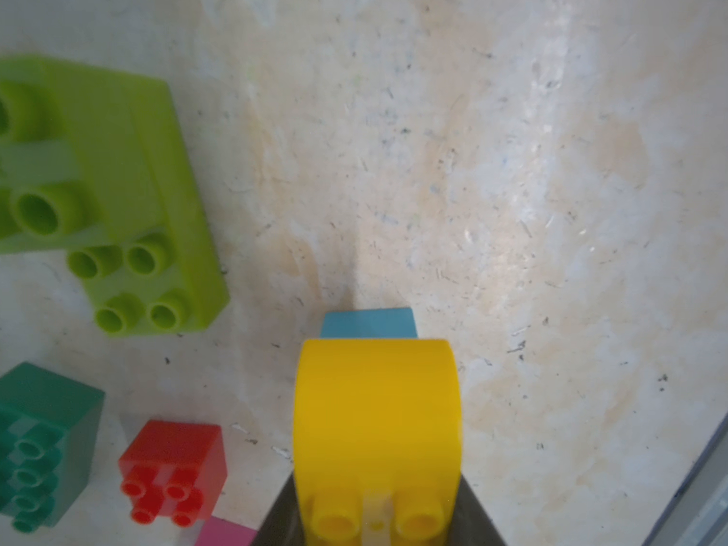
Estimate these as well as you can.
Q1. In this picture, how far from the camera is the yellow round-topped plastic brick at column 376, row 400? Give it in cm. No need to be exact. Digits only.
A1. 6

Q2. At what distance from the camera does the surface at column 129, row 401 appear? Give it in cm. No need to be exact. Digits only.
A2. 13

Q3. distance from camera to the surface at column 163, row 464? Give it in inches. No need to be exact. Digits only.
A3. 5

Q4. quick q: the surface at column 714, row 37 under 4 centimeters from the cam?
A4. nope

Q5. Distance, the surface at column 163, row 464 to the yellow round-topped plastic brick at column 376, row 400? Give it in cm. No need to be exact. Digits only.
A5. 11

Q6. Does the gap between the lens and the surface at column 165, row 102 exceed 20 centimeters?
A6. nope

